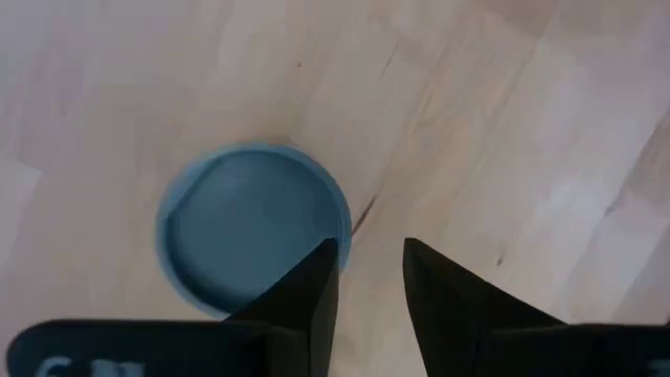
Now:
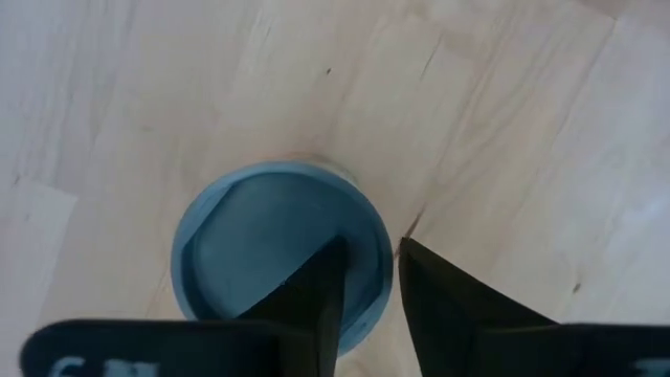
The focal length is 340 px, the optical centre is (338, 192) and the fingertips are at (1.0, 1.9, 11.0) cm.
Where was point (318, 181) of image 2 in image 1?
[293, 161]
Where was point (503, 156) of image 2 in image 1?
[446, 149]
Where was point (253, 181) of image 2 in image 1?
[232, 159]
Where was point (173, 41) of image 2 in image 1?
[154, 35]
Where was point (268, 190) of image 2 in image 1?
[250, 170]
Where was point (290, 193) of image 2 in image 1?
[269, 172]
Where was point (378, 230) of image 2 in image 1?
[343, 211]
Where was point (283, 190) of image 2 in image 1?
[263, 170]
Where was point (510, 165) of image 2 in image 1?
[452, 157]
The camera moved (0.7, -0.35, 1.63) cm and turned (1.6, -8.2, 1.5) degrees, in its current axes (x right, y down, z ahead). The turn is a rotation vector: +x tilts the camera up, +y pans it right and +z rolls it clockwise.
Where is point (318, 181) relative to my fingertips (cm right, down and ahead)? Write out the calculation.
In image 1: (293, 161)
Lens distortion: small
Corrected for the turn = (293, 161) rotated by (-1.6, 8.2, -1.5) degrees = (341, 171)
Parallax in x = 341 - 318 = 23 px
Pixels from centre = 341 - 338 = 3 px
Depth = (focal length × move right - pixels from centre × move ahead) / parallax = (340 × 0.7 - 3 × 1.63) / 23 = (238 - 4.89) / 23 = 233.11 / 23 = 10.1 cm
Right of the camera = (x - centre x) × depth / focal length = (318 - 338) × 10.1 / 340 = -0.6 cm
Down from the camera = (y - centre y) × depth / focal length = (181 - 192) × 10.1 / 340 = -0.3 cm
Offset = (right, down, depth) - fingertips = (-0.6, -0.3, 10.1) - (1.0, 1.9, 11.0) = (-1.6, -2.2, -0.9) cm
Would closing now pinch that exact spot? no
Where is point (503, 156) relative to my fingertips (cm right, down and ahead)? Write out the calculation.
In image 1: (446, 149)
Lens distortion: small
Corrected for the turn = (446, 149) rotated by (-1.6, 8.2, -1.5) degrees = (501, 153)
Parallax in y = 153 - 156 = -3 px, too small to triangulate
Depth ≈ 14.4 cm
Right of the camera = (x - centre x) × depth / focal length = (503 - 338) × 14.4 / 340 = 7.0 cm
Down from the camera = (y - centre y) × depth / focal length = (156 - 192) × 14.4 / 340 = -1.5 cm
Offset = (right, down, depth) - fingertips = (7.0, -1.5, 14.4) - (1.0, 1.9, 11.0) = (6.0, -3.4, 3.4) cm
Would closing now pinch that exact spot? no
